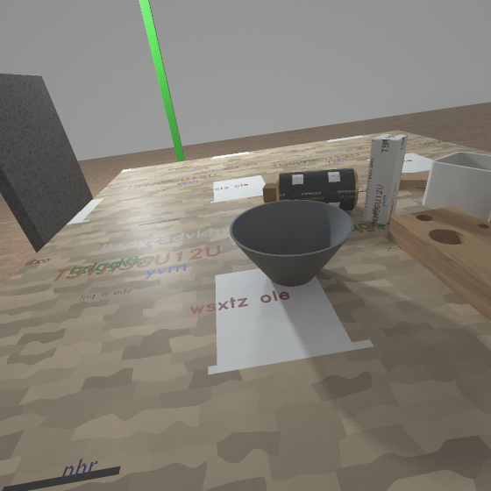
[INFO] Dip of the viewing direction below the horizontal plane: 31°
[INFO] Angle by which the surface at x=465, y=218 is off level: 0°
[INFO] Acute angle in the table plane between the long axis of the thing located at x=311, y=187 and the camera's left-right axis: 8°
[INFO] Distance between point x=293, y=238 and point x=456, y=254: 0.167m
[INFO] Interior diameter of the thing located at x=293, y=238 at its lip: 0.125m
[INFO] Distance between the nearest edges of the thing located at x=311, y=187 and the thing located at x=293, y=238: 0.079m
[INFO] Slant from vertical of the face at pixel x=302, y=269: 30°
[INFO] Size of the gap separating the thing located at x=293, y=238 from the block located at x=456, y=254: 0.085m
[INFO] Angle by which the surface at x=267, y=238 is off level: 59°
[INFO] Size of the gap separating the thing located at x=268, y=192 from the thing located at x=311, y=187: 0.009m
